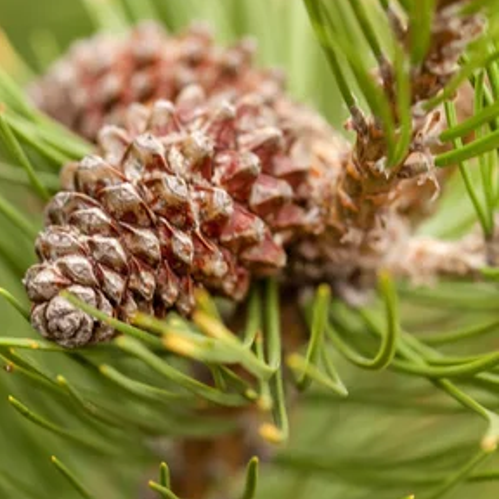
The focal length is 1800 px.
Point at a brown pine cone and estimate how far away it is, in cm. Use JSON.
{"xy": [181, 208], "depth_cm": 22.3}
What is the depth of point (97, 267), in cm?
21.7
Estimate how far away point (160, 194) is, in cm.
22.1
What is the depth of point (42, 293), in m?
0.217
